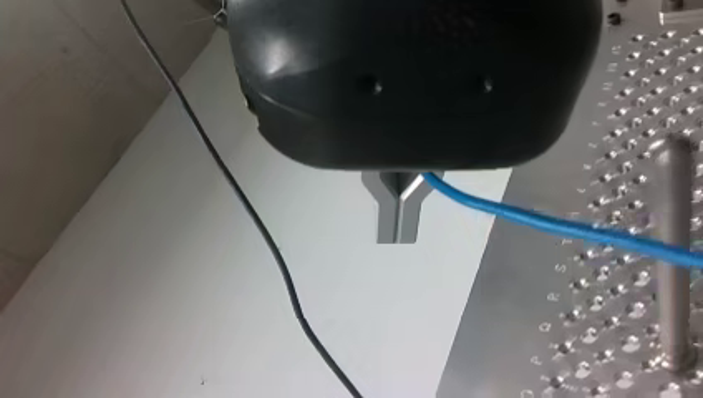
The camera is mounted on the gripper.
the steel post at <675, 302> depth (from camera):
206 mm
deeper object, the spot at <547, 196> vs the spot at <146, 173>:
The spot at <146, 173>
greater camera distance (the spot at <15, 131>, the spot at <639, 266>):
The spot at <15, 131>
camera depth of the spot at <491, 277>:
322 mm
